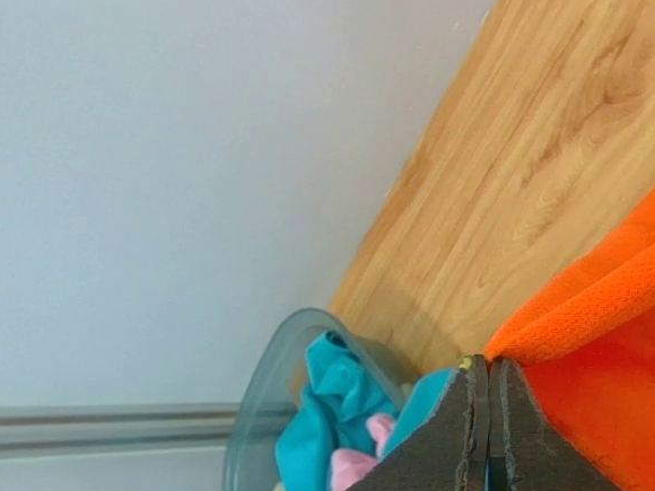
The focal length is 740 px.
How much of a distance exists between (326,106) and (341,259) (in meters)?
0.163

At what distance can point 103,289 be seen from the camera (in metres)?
0.624

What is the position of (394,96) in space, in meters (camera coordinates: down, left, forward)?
(-0.121, -0.056, 0.605)

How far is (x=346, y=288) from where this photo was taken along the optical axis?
27.79 inches

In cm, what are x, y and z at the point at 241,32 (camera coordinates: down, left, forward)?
(-14.4, 5.5, 52.9)

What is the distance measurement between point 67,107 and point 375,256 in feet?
0.896

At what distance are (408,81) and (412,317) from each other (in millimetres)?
194

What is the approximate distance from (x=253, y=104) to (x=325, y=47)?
6.7cm

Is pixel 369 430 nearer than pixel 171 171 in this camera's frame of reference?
Yes

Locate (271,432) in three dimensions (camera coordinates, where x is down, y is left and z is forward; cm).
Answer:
(16.8, 4.7, 67.5)

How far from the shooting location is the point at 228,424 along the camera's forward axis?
2.460 feet

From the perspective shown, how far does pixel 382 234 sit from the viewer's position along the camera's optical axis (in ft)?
2.190

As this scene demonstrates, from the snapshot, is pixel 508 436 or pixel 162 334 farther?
pixel 162 334

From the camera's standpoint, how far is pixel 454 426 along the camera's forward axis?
10.1cm

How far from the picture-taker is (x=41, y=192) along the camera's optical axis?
0.555 metres

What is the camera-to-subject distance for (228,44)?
53.2 cm

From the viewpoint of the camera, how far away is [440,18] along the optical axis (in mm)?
573

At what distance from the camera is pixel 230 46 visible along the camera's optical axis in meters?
0.534

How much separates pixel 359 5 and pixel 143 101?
163 mm

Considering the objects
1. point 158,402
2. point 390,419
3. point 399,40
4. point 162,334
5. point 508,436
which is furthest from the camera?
point 158,402

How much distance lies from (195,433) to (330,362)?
9.14 inches

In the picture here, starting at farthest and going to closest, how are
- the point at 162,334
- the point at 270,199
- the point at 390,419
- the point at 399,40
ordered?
the point at 162,334, the point at 270,199, the point at 399,40, the point at 390,419

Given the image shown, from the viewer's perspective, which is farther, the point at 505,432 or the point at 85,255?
the point at 85,255
